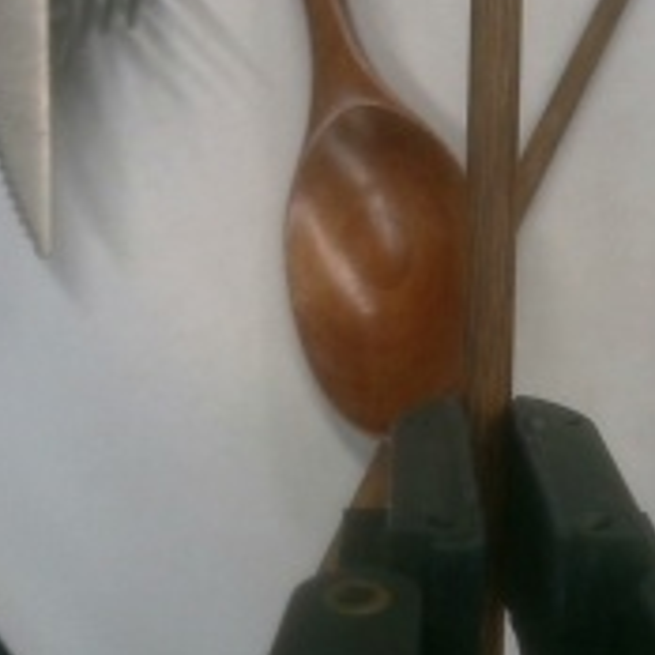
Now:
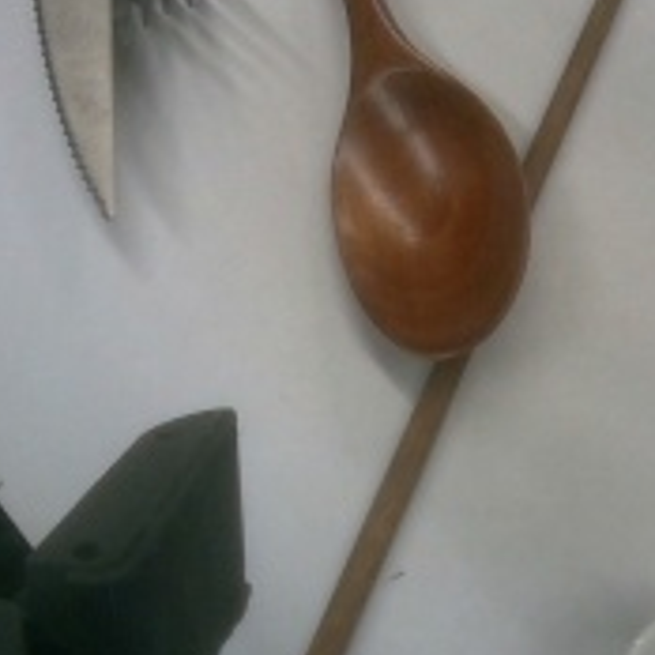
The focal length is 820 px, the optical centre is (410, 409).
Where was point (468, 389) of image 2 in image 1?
hidden
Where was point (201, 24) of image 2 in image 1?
[152, 25]
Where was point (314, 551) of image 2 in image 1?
[255, 614]
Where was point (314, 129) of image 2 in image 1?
[272, 156]
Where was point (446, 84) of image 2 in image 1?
[413, 128]
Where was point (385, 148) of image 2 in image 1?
[344, 198]
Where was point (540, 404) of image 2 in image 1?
hidden
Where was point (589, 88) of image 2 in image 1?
[573, 129]
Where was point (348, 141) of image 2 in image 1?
[304, 184]
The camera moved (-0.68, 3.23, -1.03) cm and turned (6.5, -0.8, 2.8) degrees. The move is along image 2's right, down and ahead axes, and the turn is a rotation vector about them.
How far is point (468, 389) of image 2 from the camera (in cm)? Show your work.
In image 1: hidden, so can't triangulate
Estimated depth ≈ 17.3 cm
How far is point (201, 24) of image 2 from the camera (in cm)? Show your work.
In image 1: (152, 25)
Lens distortion: small
With the camera's turn undone = (152, 25) rotated by (-6.5, 0.8, -2.8) degrees = (160, 146)
Disparity in y = 146 - 24 = 122 px
Pixels from centre = 146 - 409 = -263 px
Depth = (focal length * move down - pixels from centre * move ahead) / disparity = (820 * 3.23 - (-263) * (-1.03)) / 122 = (2648.6 - 270.89) / 122 = 2377.71 / 122 = 19.5 cm
